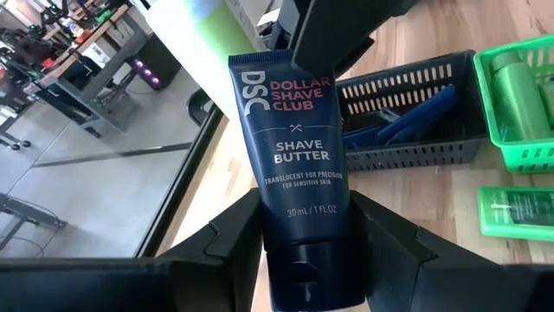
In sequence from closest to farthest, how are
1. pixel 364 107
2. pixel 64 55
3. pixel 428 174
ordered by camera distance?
pixel 428 174, pixel 364 107, pixel 64 55

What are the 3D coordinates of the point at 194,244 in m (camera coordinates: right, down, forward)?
(-0.020, 0.020, 0.064)

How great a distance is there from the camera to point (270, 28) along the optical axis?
25.18 inches

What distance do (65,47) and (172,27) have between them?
3433mm

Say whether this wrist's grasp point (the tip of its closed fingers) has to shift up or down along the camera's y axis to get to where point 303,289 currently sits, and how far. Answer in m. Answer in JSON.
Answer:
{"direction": "down", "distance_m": 0.021}

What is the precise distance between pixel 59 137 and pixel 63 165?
3.337 feet

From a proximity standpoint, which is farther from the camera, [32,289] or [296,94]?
[296,94]

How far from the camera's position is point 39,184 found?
11.096 feet

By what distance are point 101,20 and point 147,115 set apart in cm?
117.2

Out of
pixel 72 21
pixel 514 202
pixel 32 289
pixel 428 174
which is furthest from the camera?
pixel 72 21

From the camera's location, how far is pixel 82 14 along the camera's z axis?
3.035 meters

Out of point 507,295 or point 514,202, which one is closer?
point 507,295

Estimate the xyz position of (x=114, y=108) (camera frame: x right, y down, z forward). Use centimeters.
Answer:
(-220.3, -66.7, 373.5)

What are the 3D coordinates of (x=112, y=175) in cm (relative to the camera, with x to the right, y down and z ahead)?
(-156.6, 16.0, 262.9)

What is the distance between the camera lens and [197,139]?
51.0 centimetres

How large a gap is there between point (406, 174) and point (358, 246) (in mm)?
224

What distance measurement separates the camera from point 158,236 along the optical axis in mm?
410

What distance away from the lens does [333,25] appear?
0.282 ft

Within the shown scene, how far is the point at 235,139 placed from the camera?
0.474m

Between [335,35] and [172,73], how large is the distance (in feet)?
12.411

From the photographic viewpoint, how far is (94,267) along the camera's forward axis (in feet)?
0.114

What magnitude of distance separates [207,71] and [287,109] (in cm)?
29.8

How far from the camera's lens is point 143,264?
3.5 centimetres

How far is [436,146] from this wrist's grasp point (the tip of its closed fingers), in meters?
0.183

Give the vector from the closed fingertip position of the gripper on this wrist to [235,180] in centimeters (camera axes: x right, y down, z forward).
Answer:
(-7.5, 1.4, 30.4)

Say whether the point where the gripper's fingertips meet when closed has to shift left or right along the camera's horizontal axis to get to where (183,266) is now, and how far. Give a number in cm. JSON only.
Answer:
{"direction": "left", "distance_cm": 2.3}
